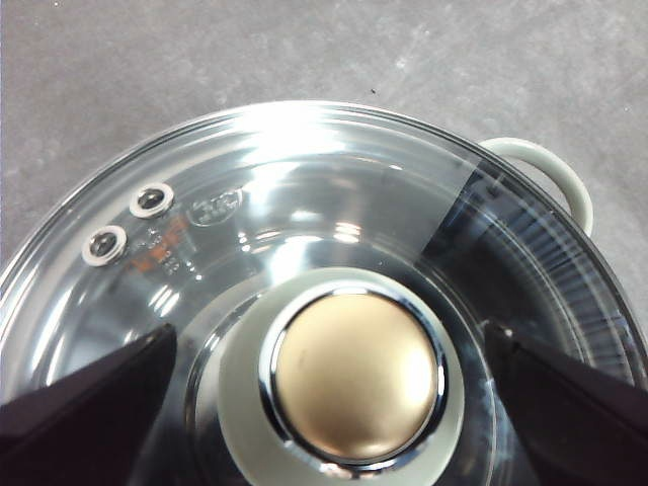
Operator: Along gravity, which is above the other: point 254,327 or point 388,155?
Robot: Point 254,327
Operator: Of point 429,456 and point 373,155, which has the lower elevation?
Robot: Point 373,155
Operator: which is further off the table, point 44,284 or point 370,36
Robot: Point 44,284
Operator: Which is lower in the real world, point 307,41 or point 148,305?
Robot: Point 307,41
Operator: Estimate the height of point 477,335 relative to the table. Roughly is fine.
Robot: 9cm
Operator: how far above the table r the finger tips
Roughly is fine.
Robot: 17cm
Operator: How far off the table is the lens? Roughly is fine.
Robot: 31cm
